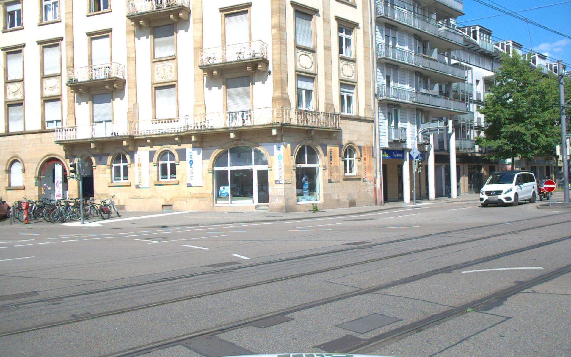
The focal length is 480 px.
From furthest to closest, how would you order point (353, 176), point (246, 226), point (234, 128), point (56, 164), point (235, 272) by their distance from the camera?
point (56, 164) → point (353, 176) → point (234, 128) → point (246, 226) → point (235, 272)

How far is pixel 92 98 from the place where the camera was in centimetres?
3200

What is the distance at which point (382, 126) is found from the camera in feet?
112

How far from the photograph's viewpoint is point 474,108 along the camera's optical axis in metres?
53.3

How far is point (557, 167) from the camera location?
72997mm

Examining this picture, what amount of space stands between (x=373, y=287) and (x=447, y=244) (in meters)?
5.05

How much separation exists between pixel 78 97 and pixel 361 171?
19597 mm

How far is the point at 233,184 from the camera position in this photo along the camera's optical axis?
33.3 metres

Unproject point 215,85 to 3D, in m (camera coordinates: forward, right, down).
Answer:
(28.60, -4.43, -5.14)

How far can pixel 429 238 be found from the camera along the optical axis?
41.2ft

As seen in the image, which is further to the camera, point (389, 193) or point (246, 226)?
point (389, 193)

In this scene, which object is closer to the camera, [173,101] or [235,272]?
[235,272]

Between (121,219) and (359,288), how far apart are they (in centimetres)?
2182

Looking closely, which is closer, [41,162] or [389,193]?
[41,162]

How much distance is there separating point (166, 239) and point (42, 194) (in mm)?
17139

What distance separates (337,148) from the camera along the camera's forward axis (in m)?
30.1

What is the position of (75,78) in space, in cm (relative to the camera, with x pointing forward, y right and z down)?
(3232, -1444, -623)

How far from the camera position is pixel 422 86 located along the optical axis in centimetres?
3866

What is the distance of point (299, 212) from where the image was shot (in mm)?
27142

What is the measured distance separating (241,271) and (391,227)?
8.91m

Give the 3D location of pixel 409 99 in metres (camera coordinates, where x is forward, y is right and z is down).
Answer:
(35.81, 8.93, -5.44)

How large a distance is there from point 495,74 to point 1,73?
1721 inches

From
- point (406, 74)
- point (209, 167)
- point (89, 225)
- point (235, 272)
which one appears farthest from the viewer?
point (406, 74)
